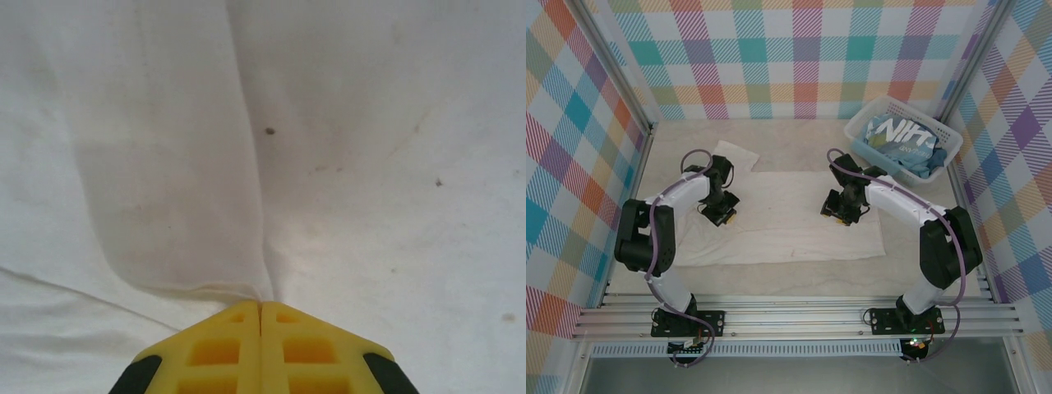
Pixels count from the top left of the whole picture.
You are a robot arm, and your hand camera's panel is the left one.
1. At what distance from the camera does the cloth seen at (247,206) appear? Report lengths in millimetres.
Depth: 112 mm.
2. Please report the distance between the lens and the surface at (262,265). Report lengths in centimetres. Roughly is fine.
That's 12 cm.
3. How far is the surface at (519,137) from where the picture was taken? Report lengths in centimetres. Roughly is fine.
About 11 cm from the camera.
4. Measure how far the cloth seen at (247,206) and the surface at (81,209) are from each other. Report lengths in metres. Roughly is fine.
My estimate is 0.05 m.
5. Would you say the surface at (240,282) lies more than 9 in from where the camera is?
no
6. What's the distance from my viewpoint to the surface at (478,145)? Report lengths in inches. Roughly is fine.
The camera is 4 in from the surface at (478,145).
